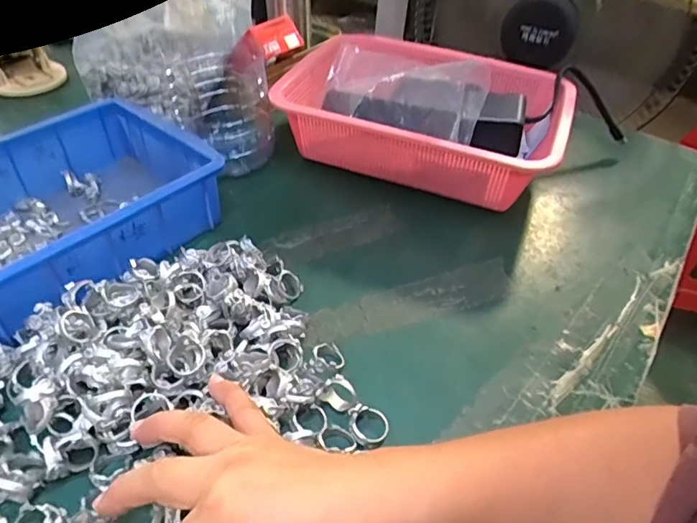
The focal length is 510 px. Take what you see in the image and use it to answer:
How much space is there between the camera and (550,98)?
56.3 cm

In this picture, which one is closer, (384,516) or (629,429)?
(384,516)

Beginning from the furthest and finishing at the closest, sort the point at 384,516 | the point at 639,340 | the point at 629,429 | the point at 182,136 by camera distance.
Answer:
the point at 182,136 → the point at 639,340 → the point at 629,429 → the point at 384,516

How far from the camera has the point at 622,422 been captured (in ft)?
0.956

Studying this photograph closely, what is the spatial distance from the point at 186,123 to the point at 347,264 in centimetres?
26.2

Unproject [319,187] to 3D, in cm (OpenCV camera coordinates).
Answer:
(-3.1, -7.9, 54.6)

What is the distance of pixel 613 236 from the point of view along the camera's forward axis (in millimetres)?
510

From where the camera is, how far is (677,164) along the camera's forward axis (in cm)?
58.5

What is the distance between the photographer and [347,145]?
524 millimetres

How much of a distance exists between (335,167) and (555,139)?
225 millimetres

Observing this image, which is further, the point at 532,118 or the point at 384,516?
the point at 532,118

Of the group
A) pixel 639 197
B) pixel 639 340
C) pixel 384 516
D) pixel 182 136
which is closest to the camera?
pixel 384 516

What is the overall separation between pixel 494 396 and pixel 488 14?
1.837 feet

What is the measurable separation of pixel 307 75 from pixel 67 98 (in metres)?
0.343

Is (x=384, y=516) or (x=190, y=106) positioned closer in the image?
(x=384, y=516)

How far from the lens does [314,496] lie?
23.0 cm

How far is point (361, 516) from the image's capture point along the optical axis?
0.229 meters

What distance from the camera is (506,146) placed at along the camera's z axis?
560 millimetres

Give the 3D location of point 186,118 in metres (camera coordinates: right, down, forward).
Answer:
(-0.181, -0.161, 0.569)

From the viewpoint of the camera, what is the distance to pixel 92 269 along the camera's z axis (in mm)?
401

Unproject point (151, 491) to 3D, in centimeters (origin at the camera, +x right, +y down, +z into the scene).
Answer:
(-9.6, 11.3, 24.9)

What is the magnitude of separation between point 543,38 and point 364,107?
0.296 meters

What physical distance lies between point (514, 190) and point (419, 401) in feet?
0.778
